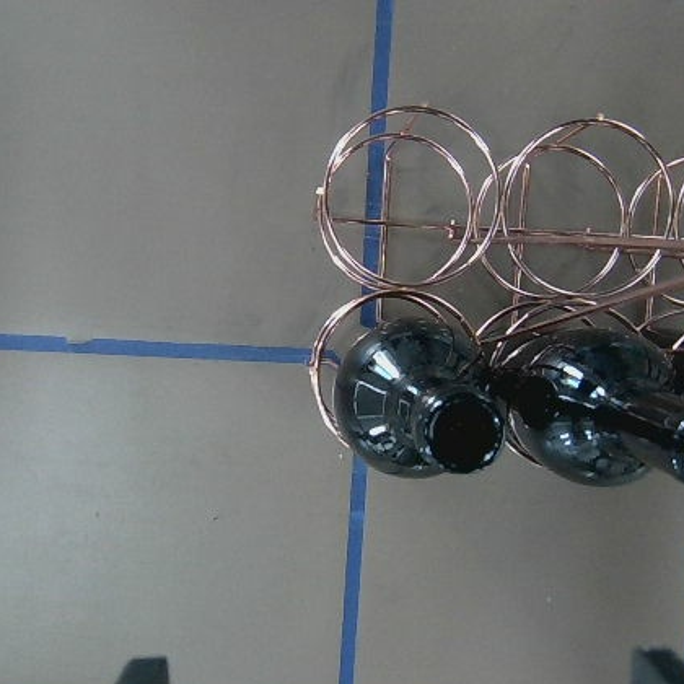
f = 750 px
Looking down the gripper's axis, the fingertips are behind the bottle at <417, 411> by 3.5 in.
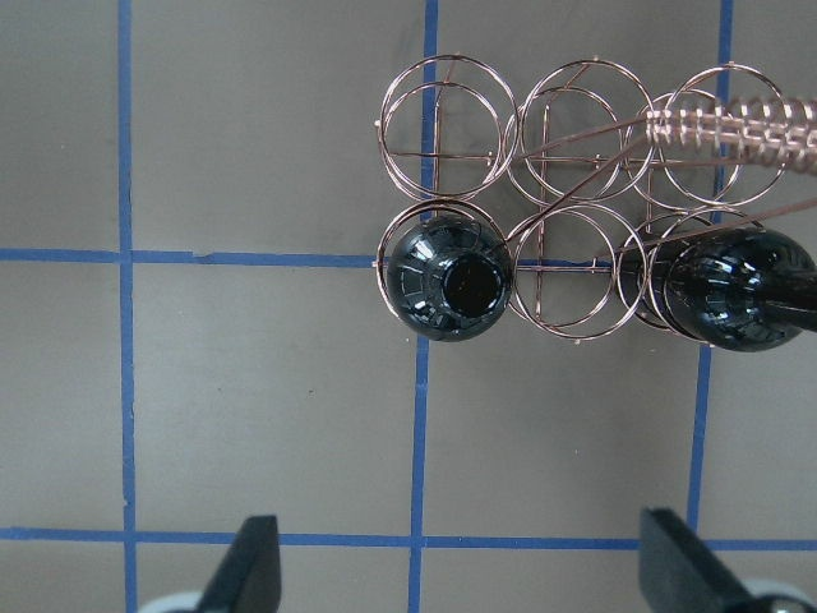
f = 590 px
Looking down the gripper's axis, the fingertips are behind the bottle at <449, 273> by 3.1 in.
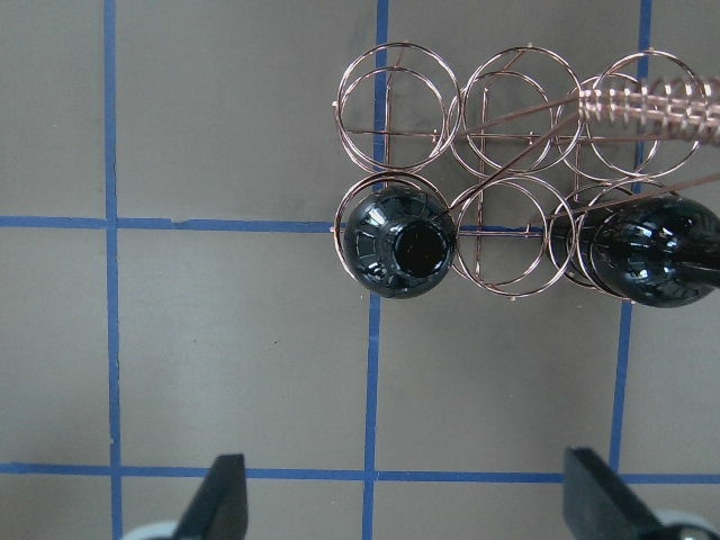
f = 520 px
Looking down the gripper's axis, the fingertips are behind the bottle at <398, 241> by 2.9 in.
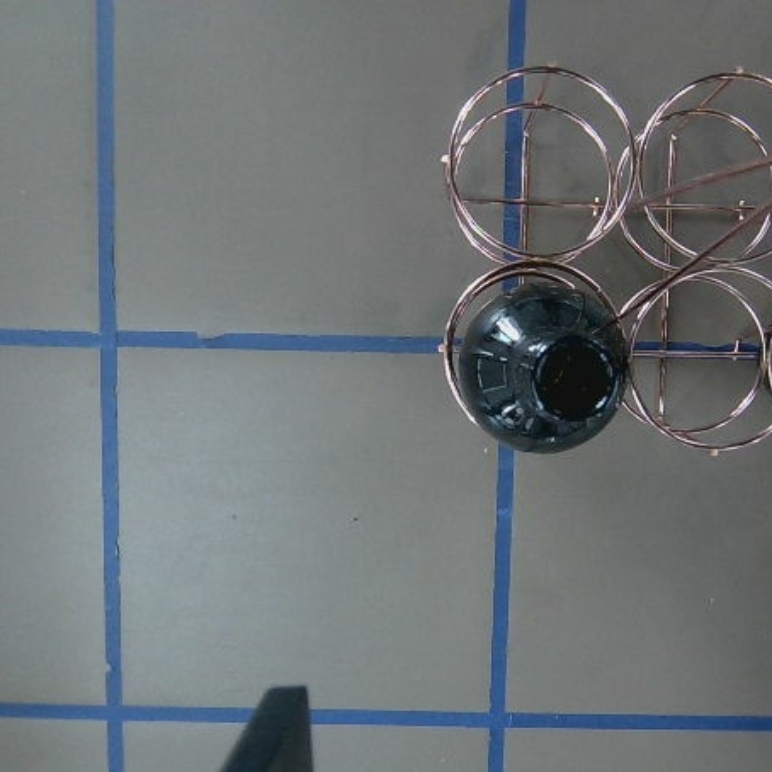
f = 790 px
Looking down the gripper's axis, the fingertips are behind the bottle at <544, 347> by 2.9 in.
